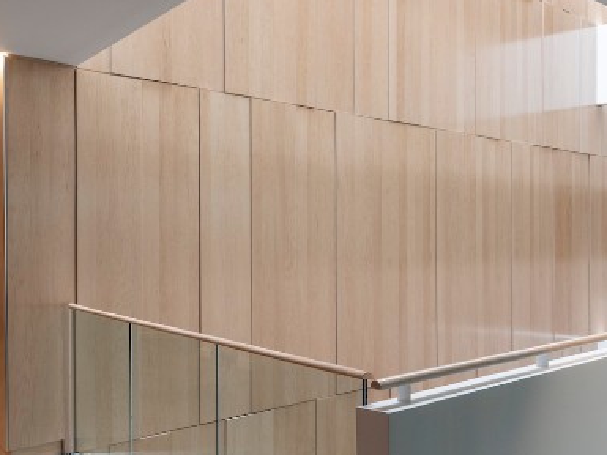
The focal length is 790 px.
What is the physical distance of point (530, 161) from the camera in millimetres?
11371

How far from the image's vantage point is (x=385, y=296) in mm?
8351

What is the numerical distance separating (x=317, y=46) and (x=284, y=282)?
2.27 m

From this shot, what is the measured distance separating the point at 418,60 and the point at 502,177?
224cm

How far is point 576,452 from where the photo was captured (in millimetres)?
3763

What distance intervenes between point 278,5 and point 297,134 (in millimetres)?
1149

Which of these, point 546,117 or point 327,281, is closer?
point 327,281

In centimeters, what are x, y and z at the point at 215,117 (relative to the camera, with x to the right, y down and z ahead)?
(-78, -91, 657)

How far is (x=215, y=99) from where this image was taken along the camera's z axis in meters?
6.58

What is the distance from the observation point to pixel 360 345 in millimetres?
7969

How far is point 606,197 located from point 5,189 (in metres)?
10.4

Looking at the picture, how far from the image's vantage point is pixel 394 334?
8433 mm

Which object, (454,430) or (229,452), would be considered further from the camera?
(229,452)

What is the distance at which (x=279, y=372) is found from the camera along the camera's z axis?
3327 millimetres

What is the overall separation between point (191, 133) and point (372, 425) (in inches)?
160

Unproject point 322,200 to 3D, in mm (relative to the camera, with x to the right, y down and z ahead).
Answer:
(102, -238, 7556)

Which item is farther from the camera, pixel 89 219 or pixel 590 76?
pixel 590 76

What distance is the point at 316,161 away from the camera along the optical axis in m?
7.53

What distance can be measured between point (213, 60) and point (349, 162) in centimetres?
196

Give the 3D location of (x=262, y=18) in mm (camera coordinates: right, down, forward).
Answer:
(-424, -1817, 7017)

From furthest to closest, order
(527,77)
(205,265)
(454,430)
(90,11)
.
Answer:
(527,77)
(205,265)
(90,11)
(454,430)

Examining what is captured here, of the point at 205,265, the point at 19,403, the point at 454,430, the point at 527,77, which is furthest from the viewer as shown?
the point at 527,77

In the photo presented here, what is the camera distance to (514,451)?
3.32 meters
